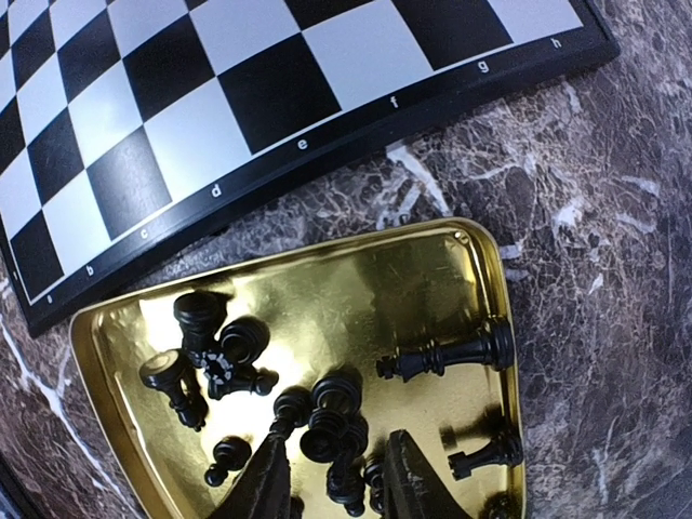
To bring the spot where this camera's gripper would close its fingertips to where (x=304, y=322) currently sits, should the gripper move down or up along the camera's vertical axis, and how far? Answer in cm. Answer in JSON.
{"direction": "up", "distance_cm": 2.9}

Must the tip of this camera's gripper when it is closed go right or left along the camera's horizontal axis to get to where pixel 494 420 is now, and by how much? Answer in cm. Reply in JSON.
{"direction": "right", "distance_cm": 6.4}

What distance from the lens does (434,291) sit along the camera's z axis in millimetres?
127

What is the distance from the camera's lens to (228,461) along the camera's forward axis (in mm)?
135

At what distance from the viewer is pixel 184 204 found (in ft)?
0.378

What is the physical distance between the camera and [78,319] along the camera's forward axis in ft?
0.428

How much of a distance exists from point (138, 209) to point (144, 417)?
0.098 meters

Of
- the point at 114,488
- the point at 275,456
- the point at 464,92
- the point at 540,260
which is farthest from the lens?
the point at 114,488

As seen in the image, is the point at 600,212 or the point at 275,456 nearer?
the point at 275,456

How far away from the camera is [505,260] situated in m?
0.124

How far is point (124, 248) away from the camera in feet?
0.393

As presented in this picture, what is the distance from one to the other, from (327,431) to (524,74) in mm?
130

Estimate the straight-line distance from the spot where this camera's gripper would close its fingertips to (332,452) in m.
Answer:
0.013

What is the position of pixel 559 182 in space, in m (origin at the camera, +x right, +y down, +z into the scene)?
(0.083, -0.029, 0.118)

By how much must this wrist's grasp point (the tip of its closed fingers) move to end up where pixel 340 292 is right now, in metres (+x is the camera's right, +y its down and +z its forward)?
(0.001, -0.041, 0.037)

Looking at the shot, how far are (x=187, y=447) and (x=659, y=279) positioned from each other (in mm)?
223

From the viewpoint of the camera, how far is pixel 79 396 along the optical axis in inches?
5.97

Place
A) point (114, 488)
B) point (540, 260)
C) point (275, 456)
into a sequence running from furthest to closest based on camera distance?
point (114, 488) → point (540, 260) → point (275, 456)

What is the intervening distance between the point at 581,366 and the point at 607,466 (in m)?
0.068

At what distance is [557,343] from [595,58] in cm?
10.9

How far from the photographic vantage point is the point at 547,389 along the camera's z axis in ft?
0.422

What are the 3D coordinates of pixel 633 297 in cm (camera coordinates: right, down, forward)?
(12.4, 1.6, 12.0)

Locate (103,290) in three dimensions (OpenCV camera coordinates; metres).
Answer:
(-0.090, 0.011, 0.123)

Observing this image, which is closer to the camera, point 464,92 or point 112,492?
point 464,92

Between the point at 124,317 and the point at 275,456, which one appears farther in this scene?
the point at 124,317

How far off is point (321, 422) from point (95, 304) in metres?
0.099

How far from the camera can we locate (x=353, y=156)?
110 mm
